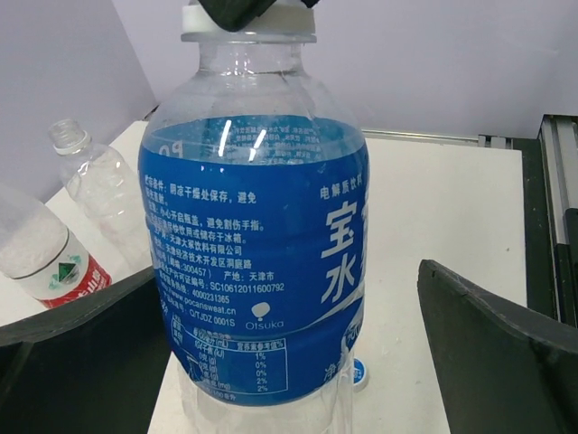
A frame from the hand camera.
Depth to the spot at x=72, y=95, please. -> It's 0.677 m away.
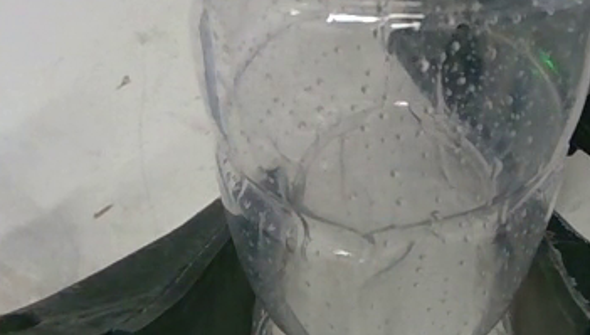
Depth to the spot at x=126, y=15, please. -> It's 0.530 m away.
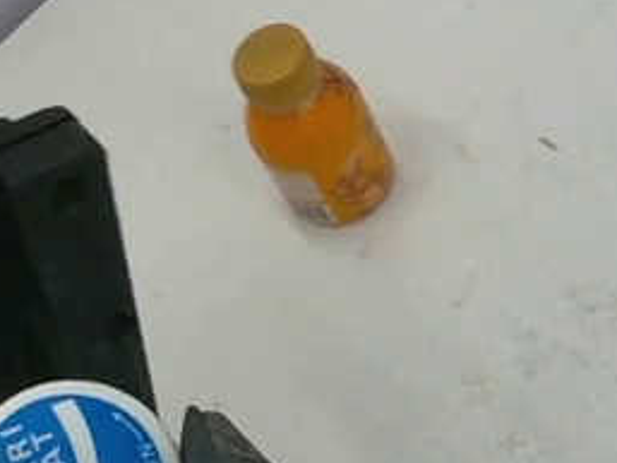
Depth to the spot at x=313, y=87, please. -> It's 0.532 m away.
